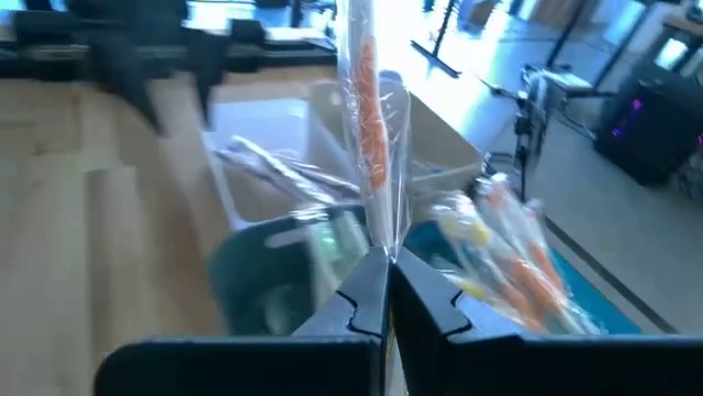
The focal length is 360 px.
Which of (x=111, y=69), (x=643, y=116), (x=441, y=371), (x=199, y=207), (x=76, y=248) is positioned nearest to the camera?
(x=441, y=371)

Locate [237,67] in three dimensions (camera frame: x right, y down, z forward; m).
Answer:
(-0.118, -0.126, 0.344)

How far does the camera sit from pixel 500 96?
2882 mm

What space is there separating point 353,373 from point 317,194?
264mm

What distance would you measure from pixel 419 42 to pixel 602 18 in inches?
68.82

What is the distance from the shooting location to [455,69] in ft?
10.16

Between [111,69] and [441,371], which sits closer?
[441,371]

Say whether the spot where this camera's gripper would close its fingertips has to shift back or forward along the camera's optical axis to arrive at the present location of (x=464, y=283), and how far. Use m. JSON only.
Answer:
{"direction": "forward", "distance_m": 0.121}

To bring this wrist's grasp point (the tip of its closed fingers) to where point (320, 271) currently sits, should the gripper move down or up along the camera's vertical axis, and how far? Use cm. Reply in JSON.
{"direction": "down", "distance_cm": 3.5}

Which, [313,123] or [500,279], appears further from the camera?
[313,123]

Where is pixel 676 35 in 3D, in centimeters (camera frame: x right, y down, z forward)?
(221.1, -112.1, 245.2)

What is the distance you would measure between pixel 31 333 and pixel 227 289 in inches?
5.72

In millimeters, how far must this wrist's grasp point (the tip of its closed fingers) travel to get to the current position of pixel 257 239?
172

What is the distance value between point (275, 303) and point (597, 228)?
2.02 meters

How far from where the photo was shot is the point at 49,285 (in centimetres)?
27.5

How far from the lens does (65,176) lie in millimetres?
358

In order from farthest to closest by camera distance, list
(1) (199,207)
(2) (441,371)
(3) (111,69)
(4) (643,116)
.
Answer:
(4) (643,116), (1) (199,207), (3) (111,69), (2) (441,371)

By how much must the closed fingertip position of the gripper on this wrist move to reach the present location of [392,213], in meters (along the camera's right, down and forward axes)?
(0.000, -0.013, 0.006)

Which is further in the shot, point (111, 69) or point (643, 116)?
point (643, 116)

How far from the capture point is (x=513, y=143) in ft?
7.66

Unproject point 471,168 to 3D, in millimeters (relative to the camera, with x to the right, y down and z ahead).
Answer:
(115, -28, 362)

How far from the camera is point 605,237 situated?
1.79 meters

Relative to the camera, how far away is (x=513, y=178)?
1978mm

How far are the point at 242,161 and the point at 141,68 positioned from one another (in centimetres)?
13.3

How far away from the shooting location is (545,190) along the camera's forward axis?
2.00m

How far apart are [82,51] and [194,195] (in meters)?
0.16

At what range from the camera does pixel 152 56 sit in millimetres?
286
